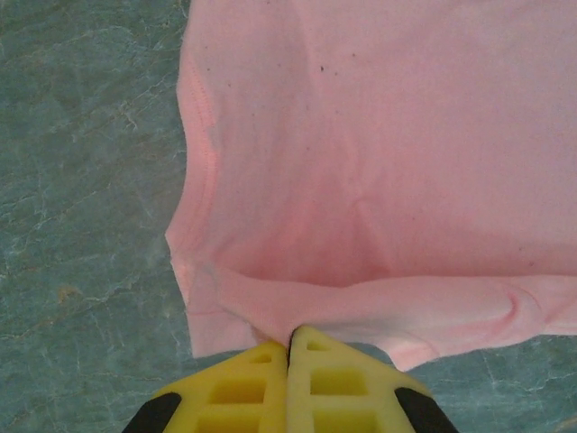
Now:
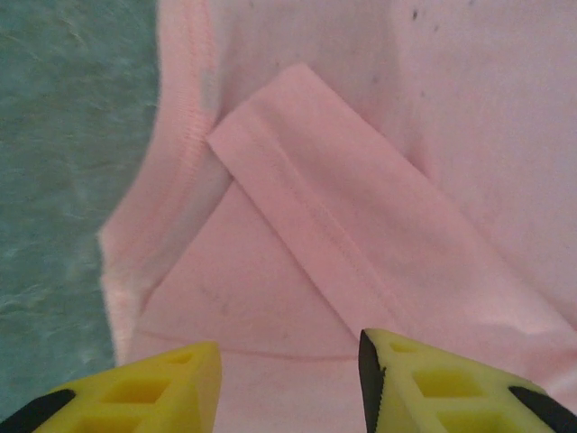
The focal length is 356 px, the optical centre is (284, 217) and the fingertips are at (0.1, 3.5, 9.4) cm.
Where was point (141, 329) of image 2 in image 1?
[199, 287]
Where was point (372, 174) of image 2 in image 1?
[318, 167]
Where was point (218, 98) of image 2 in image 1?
[220, 140]
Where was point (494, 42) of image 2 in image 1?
[374, 73]
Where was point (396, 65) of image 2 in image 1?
[317, 98]
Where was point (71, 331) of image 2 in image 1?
[156, 299]
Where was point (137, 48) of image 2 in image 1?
[167, 120]
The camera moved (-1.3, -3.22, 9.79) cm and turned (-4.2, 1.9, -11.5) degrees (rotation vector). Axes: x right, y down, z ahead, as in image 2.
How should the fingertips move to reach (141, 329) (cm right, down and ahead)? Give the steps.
In image 1: (199, 287)
Lens distortion: small
Without the rotation = (199, 287) rotated by (4.2, -1.9, 11.5) degrees = (178, 241)
Disparity in y = 241 - 329 = -88 px
Pixels from centre = 241 - 217 = 24 px
Depth = (focal length * move down - pixels from centre * move ahead) / disparity = (356 * (-3.22) - 24 * 9.79) / (-88) = (-1146.32 - 234.96) / (-88) = -1381.28 / (-88) = 15.7 cm
Right of the camera = (x - centre x) * depth / focal length = (141 - 284) * 15.7 / 356 = -6.3 cm
Down from the camera = (y - centre y) * depth / focal length = (329 - 217) * 15.7 / 356 = 4.9 cm
Offset = (right, down, depth) - fingertips = (-6.3, 4.9, 15.7) - (0.1, 3.5, 9.4) = (-6.4, 1.4, 6.3) cm
Would closing now pinch that exact spot? no
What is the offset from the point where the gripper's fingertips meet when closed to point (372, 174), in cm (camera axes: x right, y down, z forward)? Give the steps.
In image 1: (318, 167)
Lens distortion: small
Without the rotation = (318, 167) rotated by (4.2, -1.9, 11.5) degrees = (319, 147)
Disparity in x = 319 - 372 = -53 px
Pixels from centre = 319 - 284 = 35 px
Depth = (focal length * move right - pixels from centre * move ahead) / disparity = (356 * (-1.3) - 35 * 9.79) / (-53) = (-462.8 - 342.65) / (-53) = -805.45 / (-53) = 15.2 cm
Right of the camera = (x - centre x) * depth / focal length = (372 - 284) * 15.2 / 356 = 3.8 cm
Down from the camera = (y - centre y) * depth / focal length = (174 - 217) * 15.2 / 356 = -1.8 cm
Offset = (right, down, depth) - fingertips = (3.8, -1.8, 15.2) - (0.1, 3.5, 9.4) = (3.7, -5.3, 5.8) cm
Would closing now pinch that exact spot? no
